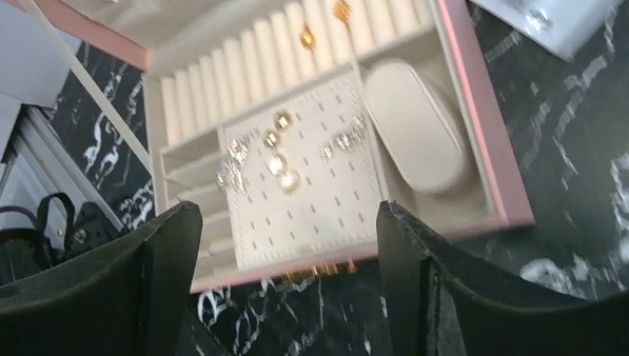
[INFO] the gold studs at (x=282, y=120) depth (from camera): 28 centimeters
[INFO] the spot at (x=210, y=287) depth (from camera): 30 centimeters
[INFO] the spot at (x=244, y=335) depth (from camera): 38 centimeters
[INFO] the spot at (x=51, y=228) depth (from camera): 49 centimeters
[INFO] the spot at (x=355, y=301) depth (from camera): 33 centimeters
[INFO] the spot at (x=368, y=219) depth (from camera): 24 centimeters
